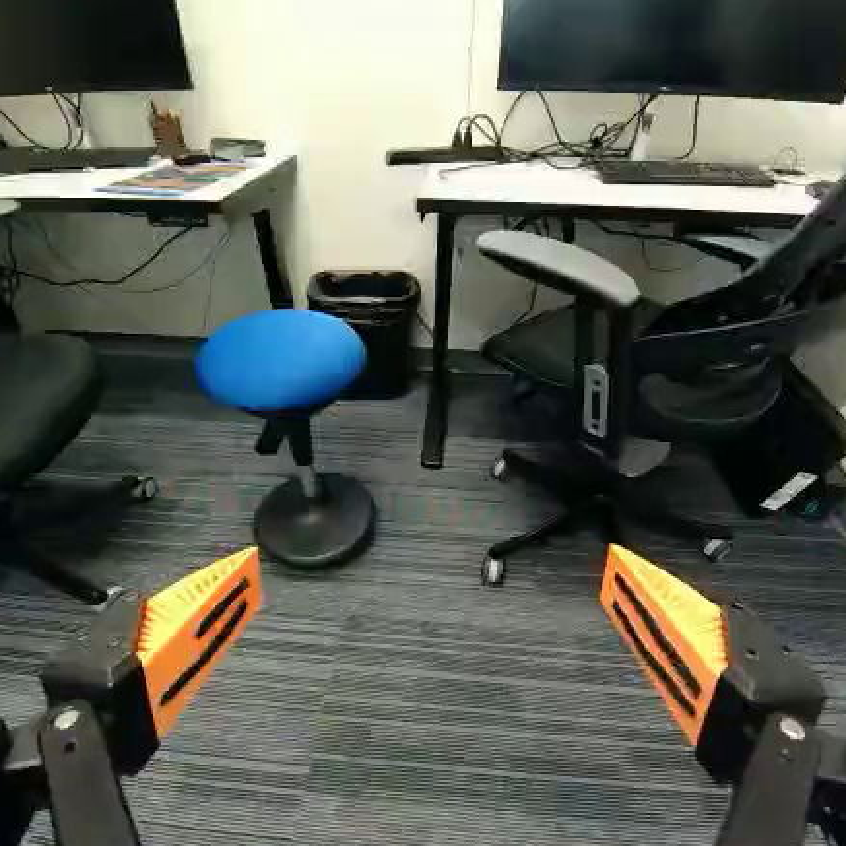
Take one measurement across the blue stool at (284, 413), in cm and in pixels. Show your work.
Physical size ≈ 58.8 cm
Opposite edges: (278, 310), (293, 564)
Size in the image = √((293 - 278)² + (564 - 310)²) = 254 px
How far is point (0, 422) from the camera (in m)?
0.773
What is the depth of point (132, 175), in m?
1.186
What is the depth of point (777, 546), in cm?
125.0
